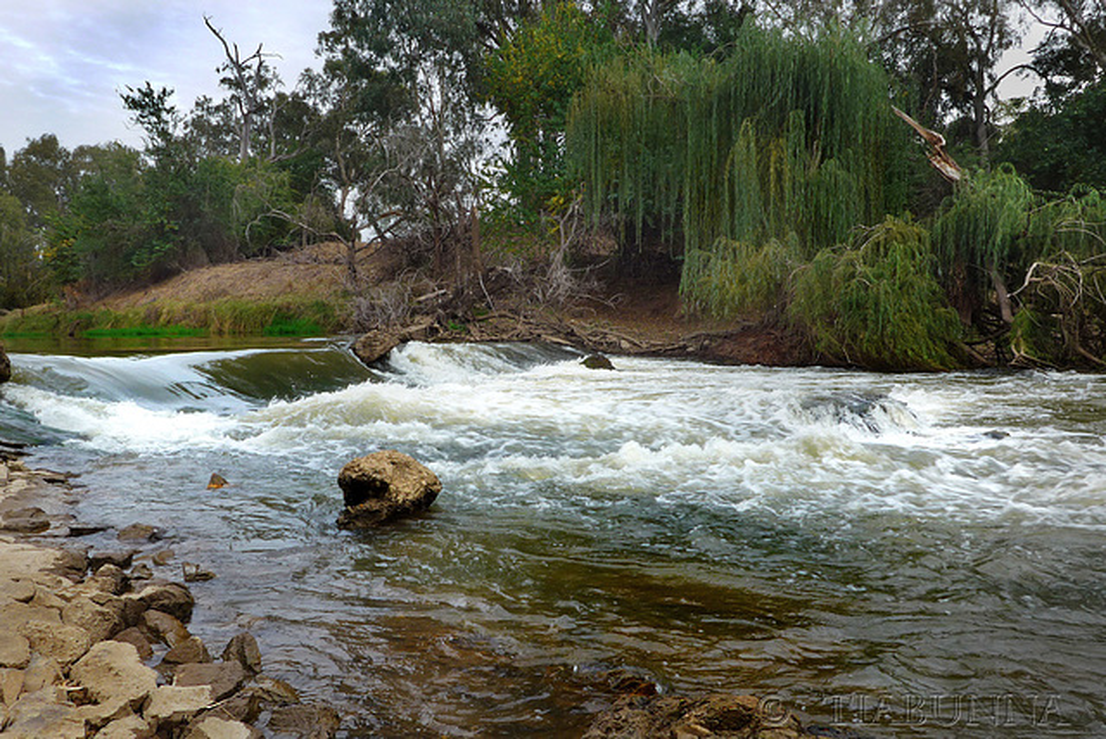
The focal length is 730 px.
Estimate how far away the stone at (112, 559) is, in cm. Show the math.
Edge pixels: (88, 561), (133, 559)
True size ≈ 24.2 cm
Size in the image = √((133 - 88)² + (561 - 559)²) = 45 px
Distance = focal length × true size / size in the image = 730 × 24.2 / 45 = 392.6 cm
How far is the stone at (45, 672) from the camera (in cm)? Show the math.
Edge pixels: (24, 676), (63, 676)
True size ≈ 13.6 cm
Size in the image = 63 - 24 = 39 px
Distance = focal length × true size / size in the image = 730 × 13.6 / 39 = 254.6 cm
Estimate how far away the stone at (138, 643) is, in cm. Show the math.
Edge pixels: (118, 632), (152, 655)
True size ≈ 16.7 cm
Size in the image = √((152 - 118)² + (655 - 632)²) = 41 px
Distance = focal length × true size / size in the image = 730 × 16.7 / 41 = 297.3 cm
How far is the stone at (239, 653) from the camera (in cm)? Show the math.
Edge pixels: (248, 632), (248, 671)
True size ≈ 15.6 cm
Size in the image = 671 - 632 = 39 px
Distance = focal length × true size / size in the image = 730 × 15.6 / 39 = 292.0 cm
